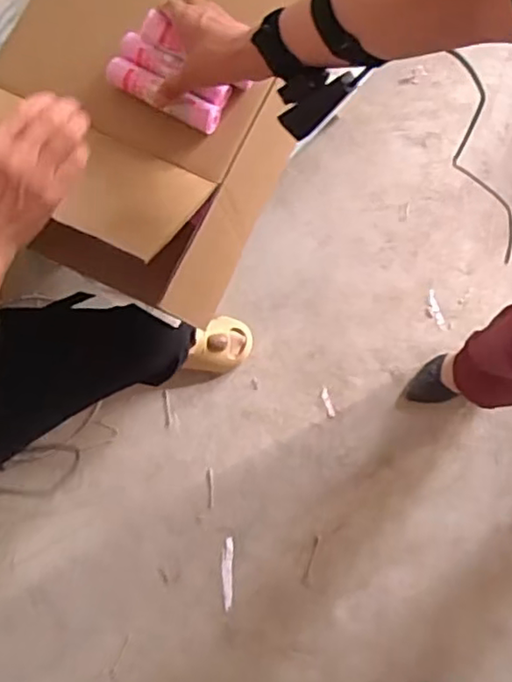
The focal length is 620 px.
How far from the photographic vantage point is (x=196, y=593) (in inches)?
54.96

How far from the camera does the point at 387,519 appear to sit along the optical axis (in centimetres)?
135.4

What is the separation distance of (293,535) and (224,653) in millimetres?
261

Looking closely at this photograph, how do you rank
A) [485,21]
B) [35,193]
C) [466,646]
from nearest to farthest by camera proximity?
[485,21] < [35,193] < [466,646]

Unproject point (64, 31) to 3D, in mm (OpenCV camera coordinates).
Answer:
(-219, -358, 707)

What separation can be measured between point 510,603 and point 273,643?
49.9 cm

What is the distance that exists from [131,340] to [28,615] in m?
0.764

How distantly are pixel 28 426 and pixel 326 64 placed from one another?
27.51 inches

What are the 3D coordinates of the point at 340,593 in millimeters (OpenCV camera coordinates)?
(181, 512, 1345)

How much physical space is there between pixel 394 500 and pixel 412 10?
114.1cm

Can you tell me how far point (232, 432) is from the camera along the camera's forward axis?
142.1cm

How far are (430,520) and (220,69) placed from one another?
1.104 m

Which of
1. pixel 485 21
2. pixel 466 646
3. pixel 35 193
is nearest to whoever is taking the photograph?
pixel 485 21

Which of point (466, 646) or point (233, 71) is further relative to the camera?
point (466, 646)

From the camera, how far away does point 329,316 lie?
4.621ft

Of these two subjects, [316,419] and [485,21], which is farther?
[316,419]

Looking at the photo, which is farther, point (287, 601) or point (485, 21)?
point (287, 601)

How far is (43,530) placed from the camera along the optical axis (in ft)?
4.665

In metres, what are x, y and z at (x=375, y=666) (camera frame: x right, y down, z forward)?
(0.253, 0.657, 1.349)

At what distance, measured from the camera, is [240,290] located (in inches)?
56.38

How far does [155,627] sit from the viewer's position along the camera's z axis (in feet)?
4.544

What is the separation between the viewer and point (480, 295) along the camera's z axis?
55.02 inches

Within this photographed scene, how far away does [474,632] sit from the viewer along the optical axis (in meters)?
1.332
